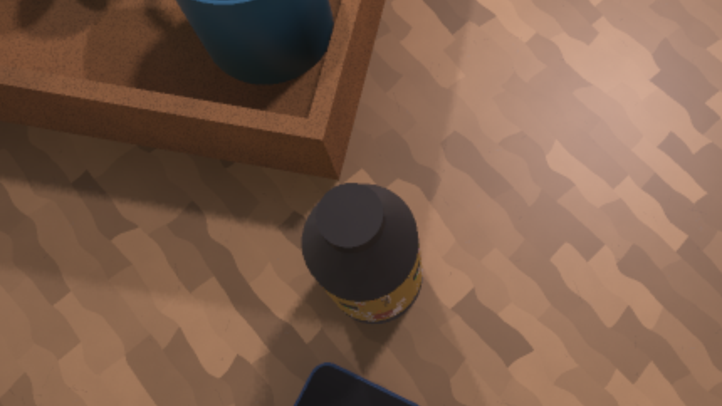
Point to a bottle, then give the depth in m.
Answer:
[365,252], 0.353 m

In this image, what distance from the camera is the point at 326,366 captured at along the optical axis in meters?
0.463

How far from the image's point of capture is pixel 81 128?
516 millimetres

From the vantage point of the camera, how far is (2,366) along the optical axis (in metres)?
0.493

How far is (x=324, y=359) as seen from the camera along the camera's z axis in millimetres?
473

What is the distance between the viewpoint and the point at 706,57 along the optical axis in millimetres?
501

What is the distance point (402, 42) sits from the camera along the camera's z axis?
52.9cm

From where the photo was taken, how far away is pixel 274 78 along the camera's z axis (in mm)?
517

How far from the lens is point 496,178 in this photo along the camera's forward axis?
493mm
